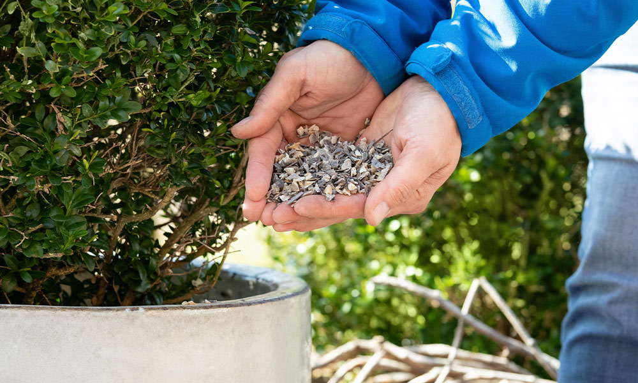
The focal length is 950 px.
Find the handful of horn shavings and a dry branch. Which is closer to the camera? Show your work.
Handful of horn shavings: pixel (327, 167), depth ≈ 80.9 cm
Dry branch: pixel (457, 313), depth ≈ 113.1 cm
Depths: 80.9 < 113.1
Answer: handful of horn shavings
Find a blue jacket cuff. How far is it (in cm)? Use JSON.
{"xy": [453, 93], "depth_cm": 80.0}
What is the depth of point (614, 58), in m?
0.972
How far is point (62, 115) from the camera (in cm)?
65.9
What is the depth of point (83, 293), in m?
0.787
